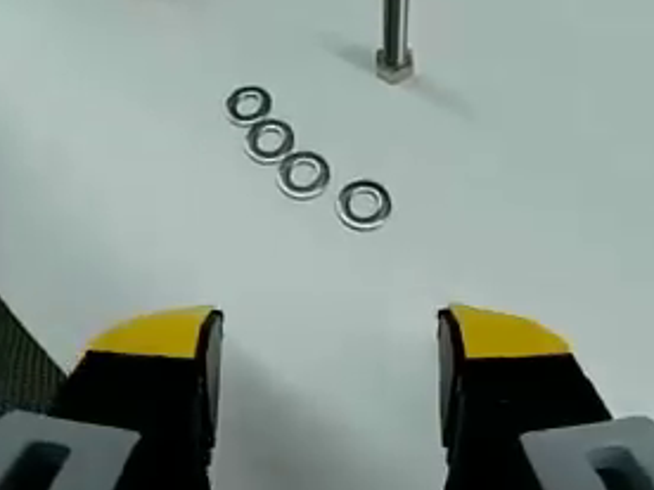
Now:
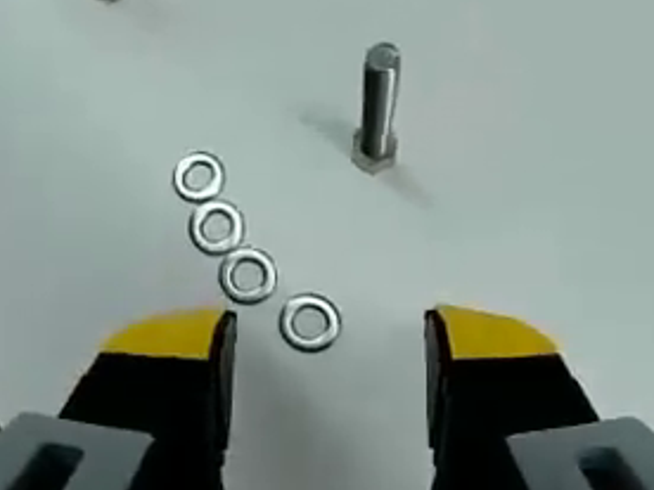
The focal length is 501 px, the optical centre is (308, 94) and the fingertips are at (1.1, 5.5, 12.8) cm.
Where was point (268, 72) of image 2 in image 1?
[295, 23]
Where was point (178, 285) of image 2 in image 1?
[241, 197]
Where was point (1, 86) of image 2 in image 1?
[51, 66]
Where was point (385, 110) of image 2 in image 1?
[400, 10]
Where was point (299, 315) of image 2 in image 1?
[353, 199]
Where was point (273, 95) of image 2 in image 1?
[301, 38]
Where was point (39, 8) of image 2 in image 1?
[79, 2]
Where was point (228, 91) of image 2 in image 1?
[263, 41]
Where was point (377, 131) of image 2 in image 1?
[396, 35]
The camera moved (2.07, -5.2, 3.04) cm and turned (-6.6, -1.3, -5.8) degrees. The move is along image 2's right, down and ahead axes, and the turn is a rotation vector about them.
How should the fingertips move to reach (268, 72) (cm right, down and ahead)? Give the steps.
Match in image 1: (295, 23)
Lens distortion: small
With the camera's turn undone = (295, 23) rotated by (6.6, 1.3, 5.8) degrees = (317, -37)
Disparity in y = -37 - 72 = -109 px
Pixels from centre = -37 - 94 = -131 px
Depth = (focal length * move down - pixels from centre * move ahead) / disparity = (501 * (-5.2) - (-131) * 3.04) / (-109) = (-2605.2 - (-398.24)) / (-109) = -2206.96 / (-109) = 20.2 cm
Right of the camera = (x - centre x) * depth / focal length = (268 - 308) * 20.2 / 501 = -1.6 cm
Down from the camera = (y - centre y) * depth / focal length = (72 - 94) * 20.2 / 501 = -0.9 cm
Offset = (right, down, depth) - fingertips = (-1.6, -0.9, 20.2) - (1.1, 5.5, 12.8) = (-2.7, -6.4, 7.4) cm
Between the fingers? no
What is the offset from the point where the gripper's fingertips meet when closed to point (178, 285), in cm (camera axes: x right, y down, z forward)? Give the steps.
Match in image 1: (241, 197)
Lens distortion: too large to triangulate
Estimated depth ~ 16.0 cm
Right of the camera ~ -4.5 cm
Down from the camera ~ 6.6 cm
Offset = (right, down, depth) - fingertips = (-4.5, 6.6, 16.0) - (1.1, 5.5, 12.8) = (-5.6, 1.1, 3.2) cm
Between the fingers? no
